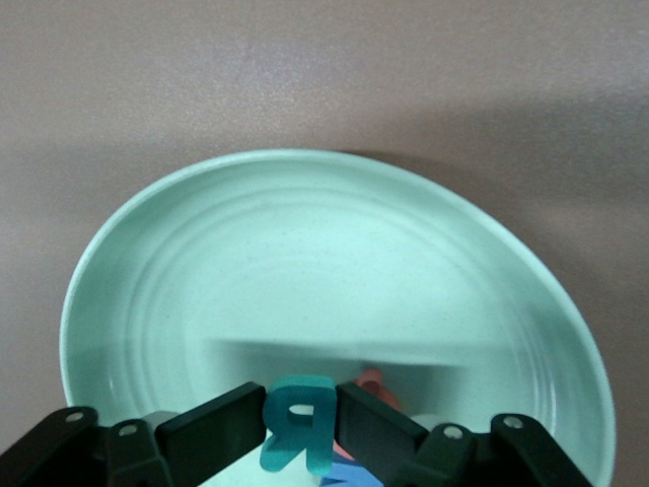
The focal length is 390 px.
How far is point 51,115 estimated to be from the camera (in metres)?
0.156

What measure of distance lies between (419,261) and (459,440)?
56 millimetres

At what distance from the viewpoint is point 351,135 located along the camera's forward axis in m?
0.133

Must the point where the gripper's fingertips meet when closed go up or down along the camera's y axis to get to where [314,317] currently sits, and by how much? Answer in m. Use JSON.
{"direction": "up", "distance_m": 0.035}

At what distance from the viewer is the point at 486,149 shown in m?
0.126

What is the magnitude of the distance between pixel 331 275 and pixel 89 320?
98mm

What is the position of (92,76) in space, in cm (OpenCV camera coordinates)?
(-8.9, -6.5, 14.7)

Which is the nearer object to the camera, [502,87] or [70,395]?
[502,87]

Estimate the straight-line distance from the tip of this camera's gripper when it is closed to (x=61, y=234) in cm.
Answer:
12.7

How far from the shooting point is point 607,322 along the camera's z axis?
13.3cm

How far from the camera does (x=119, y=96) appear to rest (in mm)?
147

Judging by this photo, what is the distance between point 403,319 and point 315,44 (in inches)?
3.90

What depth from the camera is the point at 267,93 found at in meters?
0.135

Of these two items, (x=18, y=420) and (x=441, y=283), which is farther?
(x=18, y=420)

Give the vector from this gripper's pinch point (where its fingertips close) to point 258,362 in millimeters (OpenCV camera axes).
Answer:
(-19, -14, 0)

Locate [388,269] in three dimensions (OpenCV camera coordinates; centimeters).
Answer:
(2.2, 0.8, 13.9)

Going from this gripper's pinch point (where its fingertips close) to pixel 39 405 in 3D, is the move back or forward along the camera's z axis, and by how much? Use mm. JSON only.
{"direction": "forward", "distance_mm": 44}

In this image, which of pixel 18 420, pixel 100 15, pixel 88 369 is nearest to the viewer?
pixel 100 15

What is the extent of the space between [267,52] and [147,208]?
0.217 ft

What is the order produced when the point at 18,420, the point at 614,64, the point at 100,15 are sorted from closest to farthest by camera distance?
the point at 614,64
the point at 100,15
the point at 18,420

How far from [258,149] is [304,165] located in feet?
0.105

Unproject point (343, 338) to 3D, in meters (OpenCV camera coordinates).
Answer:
(0.006, 0.035, 0.152)

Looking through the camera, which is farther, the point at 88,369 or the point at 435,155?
the point at 88,369

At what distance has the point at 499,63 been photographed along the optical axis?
11.8 cm

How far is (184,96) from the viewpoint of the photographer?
142mm

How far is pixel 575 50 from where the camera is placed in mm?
113

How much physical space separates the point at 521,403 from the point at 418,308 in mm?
50
